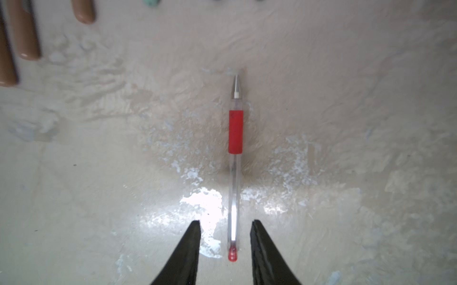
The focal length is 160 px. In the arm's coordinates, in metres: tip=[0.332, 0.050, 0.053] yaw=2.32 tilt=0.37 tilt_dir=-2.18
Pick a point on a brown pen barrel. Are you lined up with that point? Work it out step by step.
Brown pen barrel: at (84, 13)
Where the gripper would land: (227, 201)
Error right in the picture ≈ -0.100 m
Error up in the picture ≈ 0.131 m
Picture right, in the arm's axes = (cos(yaw), sin(yaw)) = (cos(2.32), sin(2.32)) = (-0.681, 0.732)
Picture up, in the arm's axes = (-sin(yaw), cos(yaw)) = (-0.732, -0.681)
Move = error right × picture right + error up × picture up = -0.100 × (-0.681, 0.732) + 0.131 × (-0.732, -0.681) = (-0.028, -0.162) m
Target = tip + move = (0.332, 0.050) + (-0.028, -0.162) = (0.304, -0.112) m
Length of the move = √((-0.028)² + (-0.162)²) = 0.164 m
Lined up (within 0.02 m)? 0.164 ≥ 0.02, so no
